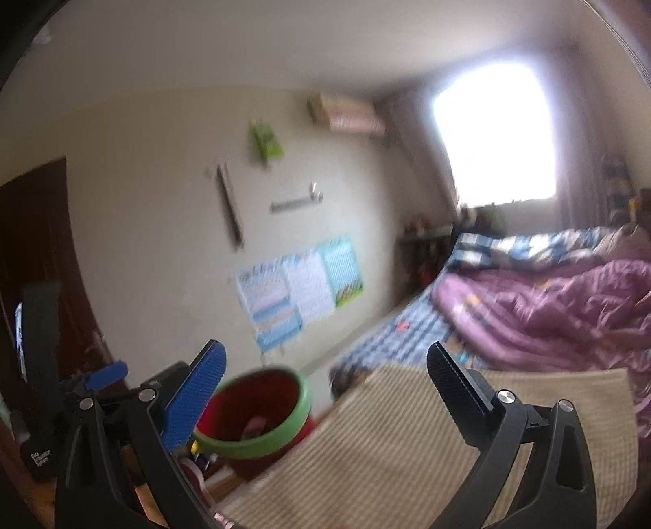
- the spot at (370, 169) depth estimate: 262 cm
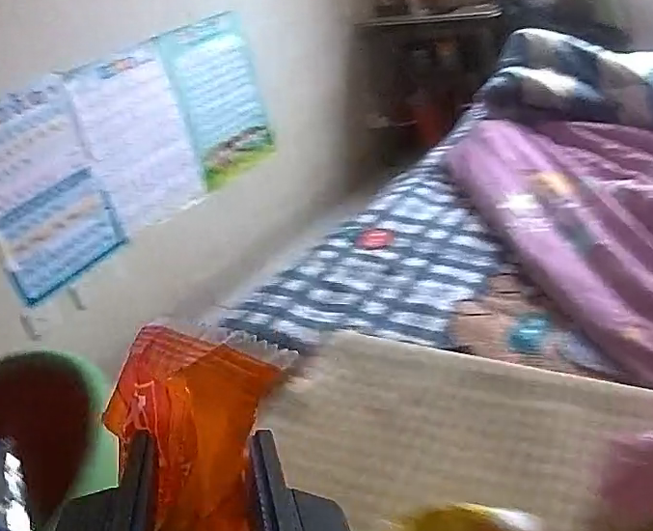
- the spot at (482, 197) depth estimate: 132 cm
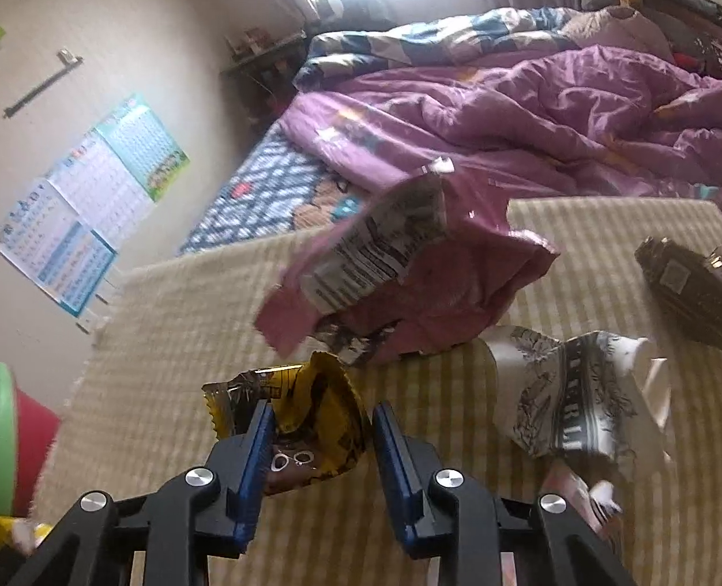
- the spot at (63, 93) depth estimate: 104 cm
